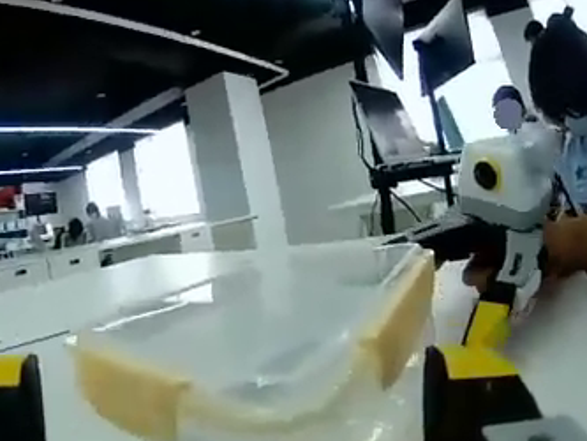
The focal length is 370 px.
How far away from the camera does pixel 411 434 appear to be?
160mm

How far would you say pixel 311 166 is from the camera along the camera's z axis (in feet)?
17.786

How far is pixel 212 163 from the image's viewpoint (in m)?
4.767

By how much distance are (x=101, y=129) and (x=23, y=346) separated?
5925 mm

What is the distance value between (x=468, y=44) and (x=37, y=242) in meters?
4.630

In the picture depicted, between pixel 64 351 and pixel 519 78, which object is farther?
pixel 519 78

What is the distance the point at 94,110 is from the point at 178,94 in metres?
1.349

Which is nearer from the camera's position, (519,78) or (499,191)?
(499,191)

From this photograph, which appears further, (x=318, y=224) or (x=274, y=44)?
(x=318, y=224)

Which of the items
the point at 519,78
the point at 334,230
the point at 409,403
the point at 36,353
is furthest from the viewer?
the point at 334,230

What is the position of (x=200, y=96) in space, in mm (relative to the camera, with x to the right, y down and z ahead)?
(-1246, -1689, 4733)

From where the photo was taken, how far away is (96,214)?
4.853 m

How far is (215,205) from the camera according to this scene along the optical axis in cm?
483.0

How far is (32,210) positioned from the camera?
4.601 m

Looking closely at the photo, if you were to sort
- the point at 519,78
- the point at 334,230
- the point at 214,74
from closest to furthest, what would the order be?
the point at 519,78 → the point at 214,74 → the point at 334,230

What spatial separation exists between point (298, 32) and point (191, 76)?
5.411ft

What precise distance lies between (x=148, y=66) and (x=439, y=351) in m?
4.771

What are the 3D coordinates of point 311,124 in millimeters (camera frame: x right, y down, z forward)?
(279, -1398, 5336)

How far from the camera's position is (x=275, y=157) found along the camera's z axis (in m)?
5.686

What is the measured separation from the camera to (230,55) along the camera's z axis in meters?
4.284

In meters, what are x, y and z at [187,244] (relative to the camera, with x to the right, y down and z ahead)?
(-0.913, 0.215, 3.138)

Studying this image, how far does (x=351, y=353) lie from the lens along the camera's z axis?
117 millimetres

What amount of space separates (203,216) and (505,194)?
4.923 m
